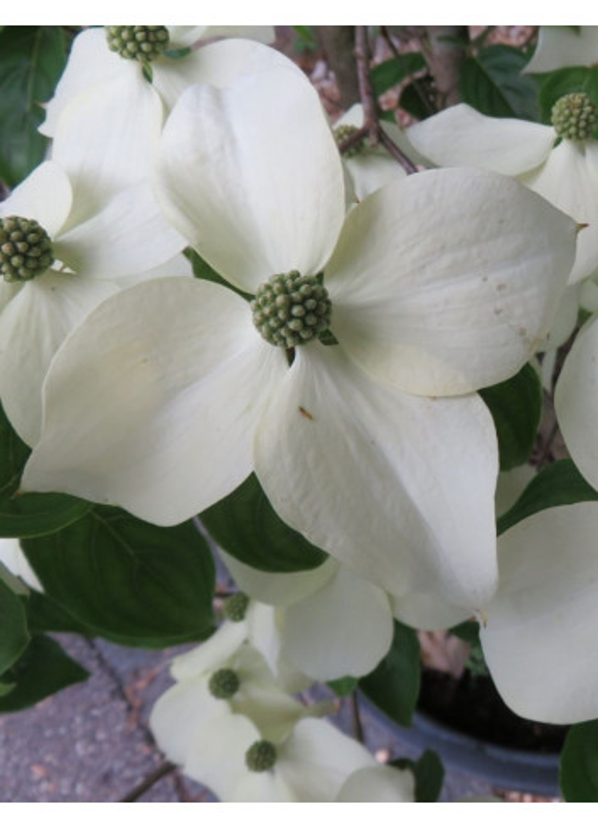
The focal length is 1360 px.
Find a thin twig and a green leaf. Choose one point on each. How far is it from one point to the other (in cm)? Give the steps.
Thin twig: at (370, 107), depth ≈ 20.7 cm
Green leaf: at (129, 578), depth ≈ 21.8 cm
Difference across the image ≈ 8.3 cm
Depth difference = 21.8 - 20.7 = 1.1 cm
Straight-line distance = √(difference across the image² + depth difference²) = √(8.3² + 1.1²) = 8.4 cm
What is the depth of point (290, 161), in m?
0.164
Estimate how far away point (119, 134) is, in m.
0.192
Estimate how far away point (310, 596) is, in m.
0.234
